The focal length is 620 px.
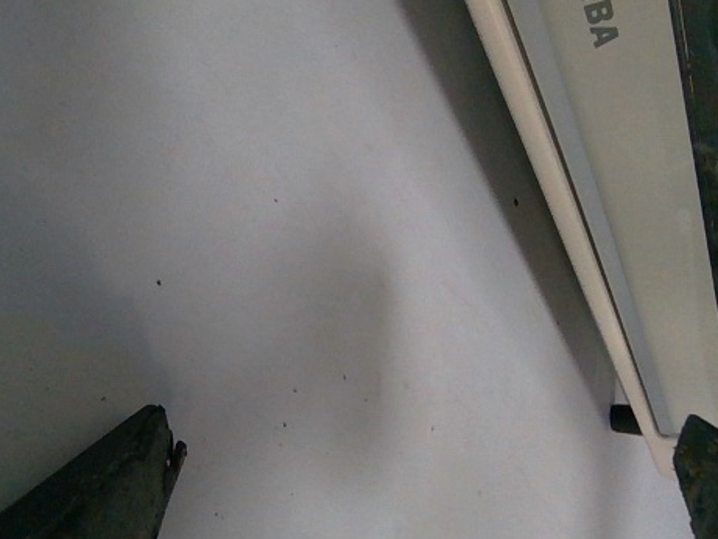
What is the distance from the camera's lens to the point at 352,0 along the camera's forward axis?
0.16m

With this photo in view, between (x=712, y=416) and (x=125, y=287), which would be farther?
(x=712, y=416)

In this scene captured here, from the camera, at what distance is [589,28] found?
0.519 ft

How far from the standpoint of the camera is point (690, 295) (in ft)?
0.72

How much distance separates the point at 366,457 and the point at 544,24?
12.0 centimetres

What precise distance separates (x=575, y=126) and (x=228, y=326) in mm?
122

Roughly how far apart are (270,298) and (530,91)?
0.10m

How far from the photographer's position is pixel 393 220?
0.558ft

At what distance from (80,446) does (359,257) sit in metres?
0.08

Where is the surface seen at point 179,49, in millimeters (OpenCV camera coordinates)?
(-32, -39, 111)

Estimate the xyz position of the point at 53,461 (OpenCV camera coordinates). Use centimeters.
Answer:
(-4.4, 2.8, 8.6)

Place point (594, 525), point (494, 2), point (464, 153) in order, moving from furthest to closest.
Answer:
point (594, 525) → point (464, 153) → point (494, 2)

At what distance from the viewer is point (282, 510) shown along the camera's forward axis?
0.12 metres

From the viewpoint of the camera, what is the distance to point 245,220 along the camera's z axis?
0.398 feet

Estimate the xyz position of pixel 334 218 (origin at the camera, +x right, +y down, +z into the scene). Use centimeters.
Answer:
(-0.6, -1.2, 14.7)

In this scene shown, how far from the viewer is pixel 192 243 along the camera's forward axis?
0.359 ft

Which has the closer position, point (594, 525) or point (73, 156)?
point (73, 156)

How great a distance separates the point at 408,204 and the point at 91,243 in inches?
4.02

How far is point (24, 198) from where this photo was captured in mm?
86

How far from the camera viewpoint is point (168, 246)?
0.10 m

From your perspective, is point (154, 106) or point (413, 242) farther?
point (413, 242)

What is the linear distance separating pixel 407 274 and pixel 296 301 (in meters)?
0.05

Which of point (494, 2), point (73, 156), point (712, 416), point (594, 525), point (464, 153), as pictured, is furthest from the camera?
point (594, 525)
